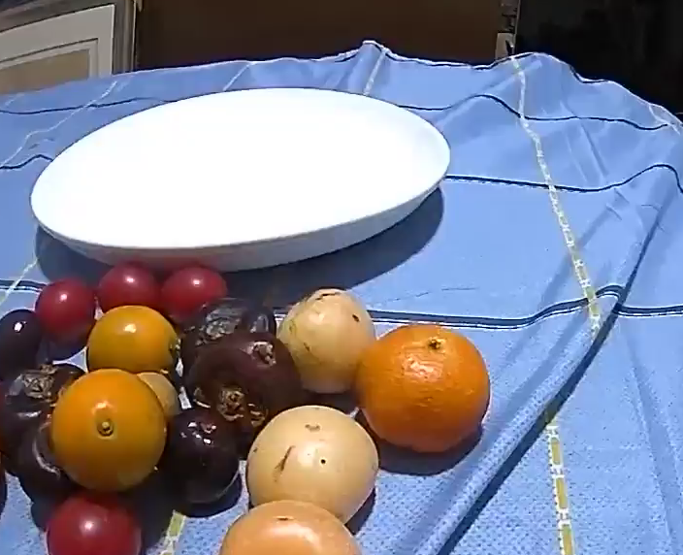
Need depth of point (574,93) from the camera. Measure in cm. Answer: Approximately 61.0 cm
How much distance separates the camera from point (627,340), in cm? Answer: Approximately 26.1 cm
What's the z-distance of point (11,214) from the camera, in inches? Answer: Approximately 15.3 in
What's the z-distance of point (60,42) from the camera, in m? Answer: Approximately 1.290 m
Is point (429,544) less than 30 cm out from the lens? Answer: Yes
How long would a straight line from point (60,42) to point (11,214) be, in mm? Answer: Approximately 1154 mm
